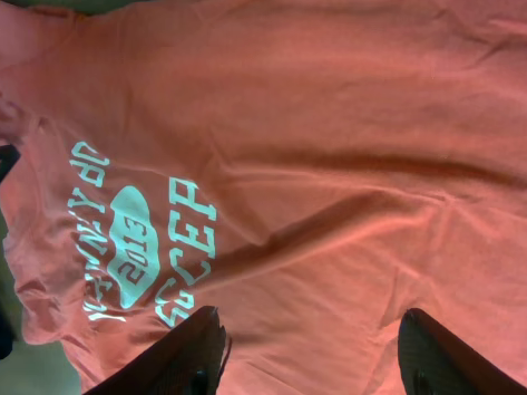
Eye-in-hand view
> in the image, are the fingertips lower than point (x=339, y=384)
no
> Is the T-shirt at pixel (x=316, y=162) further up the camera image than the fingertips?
yes
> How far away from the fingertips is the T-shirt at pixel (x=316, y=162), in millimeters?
172
